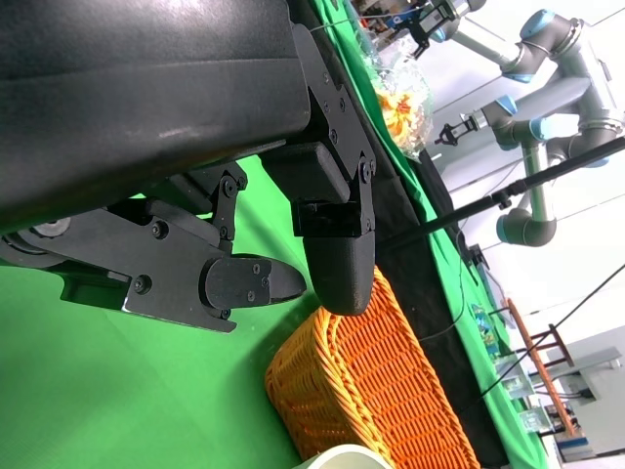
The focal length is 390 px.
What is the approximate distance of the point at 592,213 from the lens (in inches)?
61.13

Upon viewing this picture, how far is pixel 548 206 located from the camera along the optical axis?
1.172 m

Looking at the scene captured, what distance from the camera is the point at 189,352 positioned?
26.6 cm

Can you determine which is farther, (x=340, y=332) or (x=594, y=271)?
(x=594, y=271)

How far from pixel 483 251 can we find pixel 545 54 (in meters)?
0.793

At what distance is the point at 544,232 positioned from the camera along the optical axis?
3.960 feet

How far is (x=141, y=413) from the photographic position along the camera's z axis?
0.717 feet

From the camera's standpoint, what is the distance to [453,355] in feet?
2.771

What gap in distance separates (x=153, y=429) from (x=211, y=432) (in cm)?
4.5

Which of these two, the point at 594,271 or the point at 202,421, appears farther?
the point at 594,271

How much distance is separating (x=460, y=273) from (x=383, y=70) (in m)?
0.516

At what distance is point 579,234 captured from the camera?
5.176ft

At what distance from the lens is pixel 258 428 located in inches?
11.46

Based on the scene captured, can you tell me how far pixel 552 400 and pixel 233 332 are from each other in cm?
104.4

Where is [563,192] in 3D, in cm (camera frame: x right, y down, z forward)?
(100.7, -17.5, 155.3)

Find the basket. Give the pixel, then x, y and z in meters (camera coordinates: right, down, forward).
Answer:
(371,382), at (0.059, 0.165, 0.429)

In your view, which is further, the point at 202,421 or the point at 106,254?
the point at 202,421

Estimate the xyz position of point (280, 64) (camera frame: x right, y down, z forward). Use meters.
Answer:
(-0.009, -0.041, 0.092)
